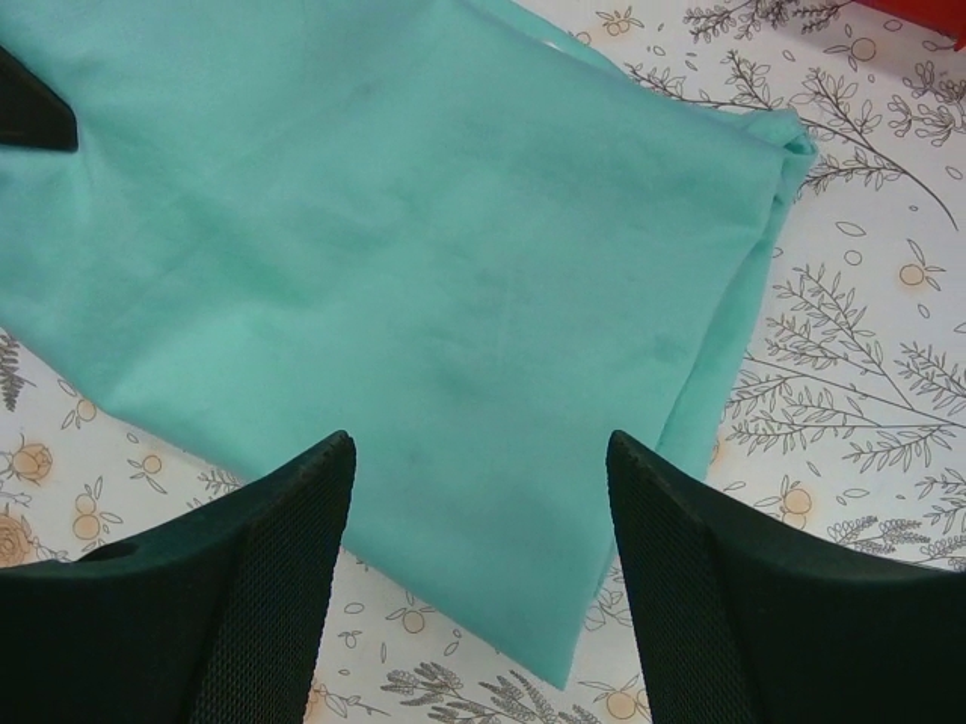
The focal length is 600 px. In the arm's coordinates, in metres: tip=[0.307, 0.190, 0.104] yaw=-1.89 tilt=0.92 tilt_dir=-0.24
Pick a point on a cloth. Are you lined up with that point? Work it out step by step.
Cloth: at (408, 225)
Going straight down, the gripper lands at: (501, 429)
Offset right in the picture ≈ -0.035 m
Offset up in the picture ≈ 0.076 m
Picture right, in the arm's axes = (cos(yaw), sin(yaw)) = (cos(-1.89), sin(-1.89)) = (-0.314, -0.949)
Picture up, in the arm's axes = (-sin(yaw), cos(yaw)) = (0.949, -0.314)
Move = offset right × picture right + offset up × picture up = -0.035 × (-0.314, -0.949) + 0.076 × (0.949, -0.314) = (0.083, 0.009) m
Goal = tip + move = (0.307, 0.190) + (0.083, 0.009) = (0.390, 0.199) m
Distance to move = √(0.083² + 0.009²) = 0.083 m
Lined up (within 0.02 m)? 0.083 ≥ 0.02, so no
